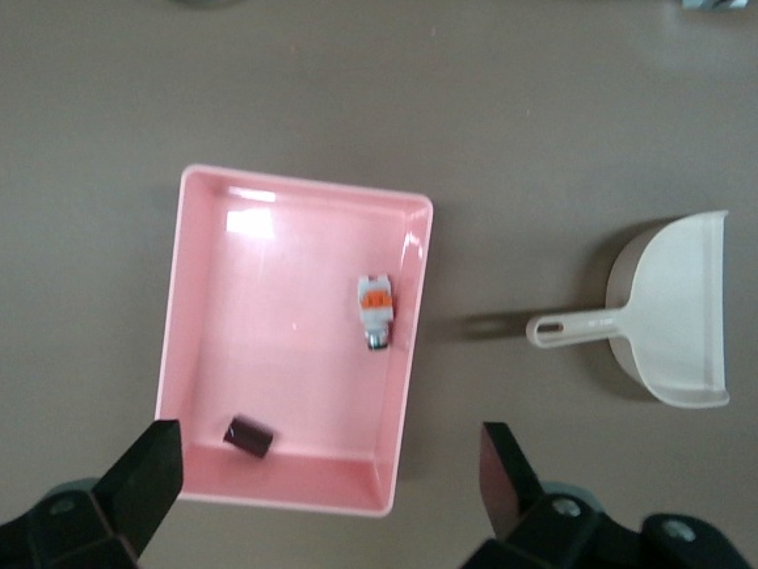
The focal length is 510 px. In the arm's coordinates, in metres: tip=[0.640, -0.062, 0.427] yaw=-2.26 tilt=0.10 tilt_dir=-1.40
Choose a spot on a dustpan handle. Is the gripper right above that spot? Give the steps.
Dustpan handle: at (561, 329)
Going straight down, the gripper lands at: (331, 310)
Error right in the picture ≈ 0.245 m
Error up in the picture ≈ -0.020 m
Picture right, in the arm's axes = (cos(yaw), sin(yaw)) = (cos(-2.26), sin(-2.26)) = (-0.636, -0.772)
Picture up, in the arm's axes = (-sin(yaw), cos(yaw)) = (0.772, -0.636)
Move = error right × picture right + error up × picture up = 0.245 × (-0.636, -0.772) + (-0.020) × (0.772, -0.636) = (-0.171, -0.176) m
Goal = tip + move = (0.640, -0.062) + (-0.171, -0.176) = (0.469, -0.238) m
Length of the move = √((-0.171)² + (-0.176)²) = 0.245 m
Lined up (within 0.02 m)? 0.245 ≥ 0.02, so no
